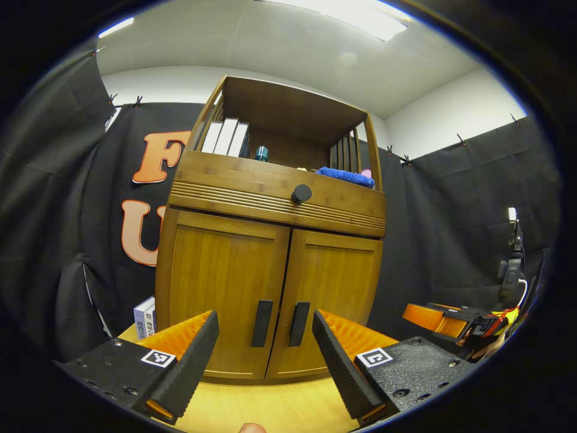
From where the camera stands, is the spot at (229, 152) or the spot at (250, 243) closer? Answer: The spot at (250, 243).
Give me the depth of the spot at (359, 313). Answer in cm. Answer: 44.9 centimetres.
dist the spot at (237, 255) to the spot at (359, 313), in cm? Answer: 38.3 centimetres.
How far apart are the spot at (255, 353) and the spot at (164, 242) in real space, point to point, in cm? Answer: 36.4 centimetres.
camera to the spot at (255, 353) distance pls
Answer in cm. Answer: 34.9 centimetres.
